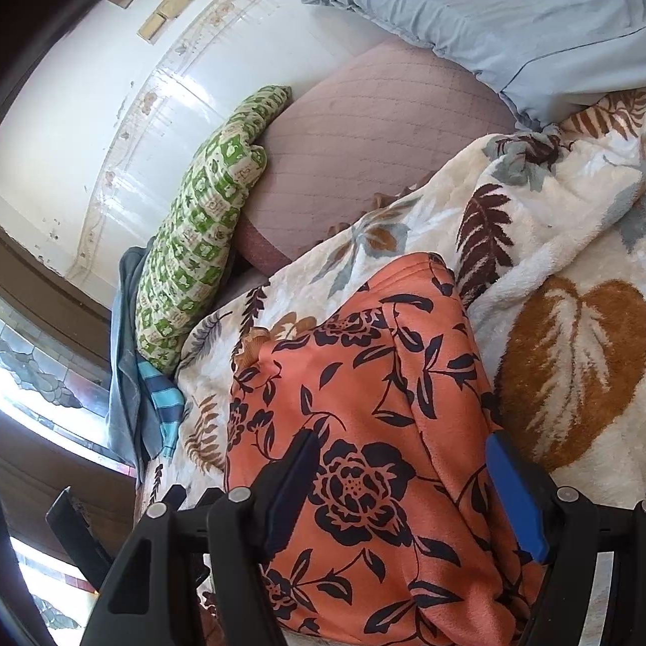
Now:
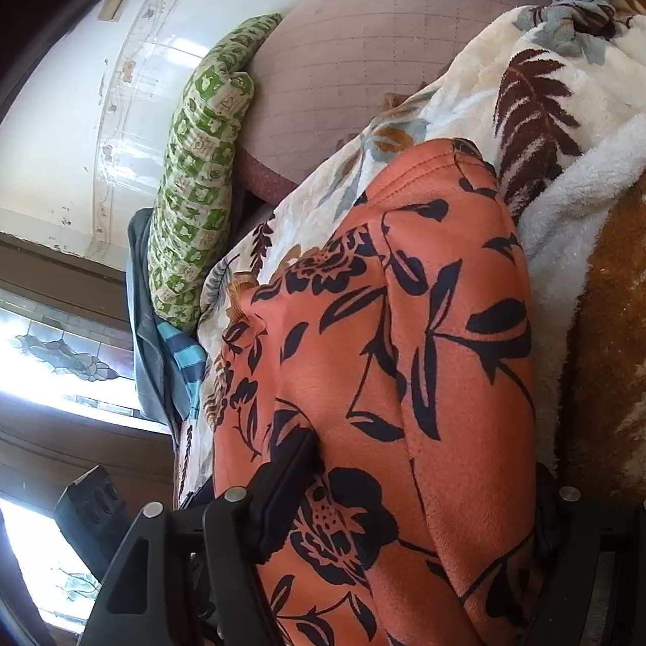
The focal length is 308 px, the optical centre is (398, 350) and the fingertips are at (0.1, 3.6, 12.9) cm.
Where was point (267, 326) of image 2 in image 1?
[282, 371]
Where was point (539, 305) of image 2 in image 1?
[479, 360]
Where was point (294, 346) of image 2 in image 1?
[329, 377]
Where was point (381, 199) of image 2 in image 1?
[380, 289]
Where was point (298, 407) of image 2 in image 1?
[333, 414]
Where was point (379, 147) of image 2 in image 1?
[370, 243]
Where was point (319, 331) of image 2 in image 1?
[353, 367]
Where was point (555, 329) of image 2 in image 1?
[487, 374]
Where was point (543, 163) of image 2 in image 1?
[486, 273]
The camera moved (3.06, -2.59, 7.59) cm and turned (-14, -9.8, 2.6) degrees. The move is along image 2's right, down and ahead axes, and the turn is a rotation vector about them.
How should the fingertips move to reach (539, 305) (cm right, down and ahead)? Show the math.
Same point in image 1: (479, 360)
Lens distortion: too large to triangulate
Depth by eye ≈ 11.8 cm
Right of the camera ≈ 5.9 cm
Down from the camera ≈ -1.9 cm
From the fingertips = (right, down, depth) − fingertips = (5.9, -1.9, 11.8) − (0.1, 3.6, 12.9) = (5.8, -5.5, -1.1) cm
Would closing now pinch that exact spot? no
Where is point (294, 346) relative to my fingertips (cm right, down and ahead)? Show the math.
Same point in image 1: (329, 377)
Lens distortion: small
Without the rotation = (329, 377) rotated by (14, 9.8, -2.6) degrees = (382, 303)
Shift in x = 382 − 294 = 88 px
Pixels from centre = 382 − 398 = -16 px
Depth = (focal length × move right − pixels from centre × move ahead) ÷ shift = (308 × 3.06 − (-16) × 7.59) ÷ 88 = (942.48 − (-121.44)) ÷ 88 = 1063.92 ÷ 88 = 12.1 cm
Right of the camera ≈ -4.2 cm
Down from the camera ≈ -0.2 cm
From the fingertips = (right, down, depth) − fingertips = (-4.2, -0.2, 12.1) − (0.1, 3.6, 12.9) = (-4.3, -3.8, -0.8) cm
Would closing now pinch that exact spot? no
